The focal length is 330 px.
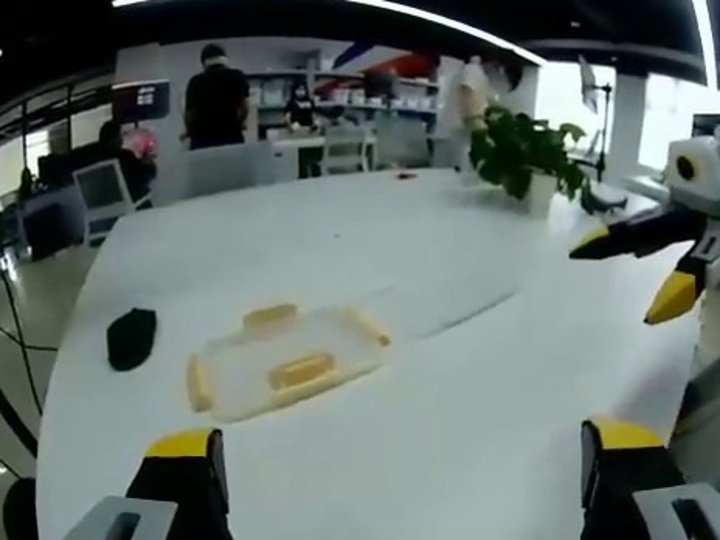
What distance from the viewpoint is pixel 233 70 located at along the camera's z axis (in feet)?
6.160

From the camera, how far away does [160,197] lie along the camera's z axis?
0.935 m

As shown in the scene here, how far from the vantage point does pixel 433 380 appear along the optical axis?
286mm

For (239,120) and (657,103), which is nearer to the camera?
(239,120)

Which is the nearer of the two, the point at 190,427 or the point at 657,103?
the point at 190,427

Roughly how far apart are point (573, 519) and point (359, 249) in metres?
0.493

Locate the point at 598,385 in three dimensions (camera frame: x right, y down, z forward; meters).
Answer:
(0.236, 0.118, 0.253)

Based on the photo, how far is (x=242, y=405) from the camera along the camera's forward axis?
25.8 cm

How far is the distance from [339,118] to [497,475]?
476.9 centimetres

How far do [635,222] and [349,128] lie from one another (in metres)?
2.957

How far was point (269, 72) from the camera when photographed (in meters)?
3.803

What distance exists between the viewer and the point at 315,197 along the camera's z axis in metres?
0.905

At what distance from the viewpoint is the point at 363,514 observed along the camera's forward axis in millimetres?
173

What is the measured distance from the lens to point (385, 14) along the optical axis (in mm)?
3731

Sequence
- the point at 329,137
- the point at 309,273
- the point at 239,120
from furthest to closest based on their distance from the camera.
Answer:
the point at 329,137 → the point at 239,120 → the point at 309,273

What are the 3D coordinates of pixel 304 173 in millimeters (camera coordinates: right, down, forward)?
(-519, -883, 2912)

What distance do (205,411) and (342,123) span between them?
4639mm

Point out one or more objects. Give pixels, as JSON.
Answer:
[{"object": "clear container", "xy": [286, 359]}]
